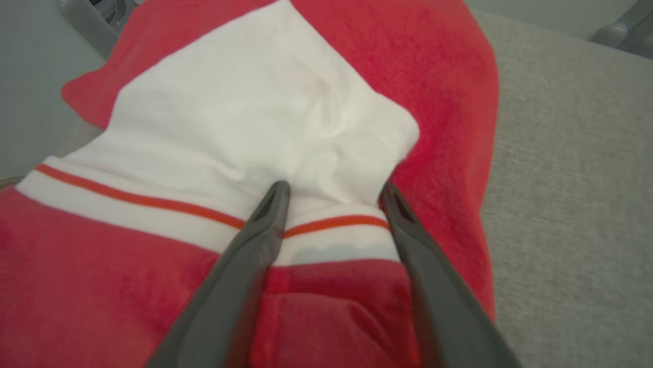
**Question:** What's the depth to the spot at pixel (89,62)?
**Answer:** 40.4cm

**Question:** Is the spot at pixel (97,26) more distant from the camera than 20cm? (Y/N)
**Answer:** Y

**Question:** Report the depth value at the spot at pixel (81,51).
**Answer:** 38.6cm

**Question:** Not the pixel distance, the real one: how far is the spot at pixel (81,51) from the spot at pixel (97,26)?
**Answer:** 5.0cm

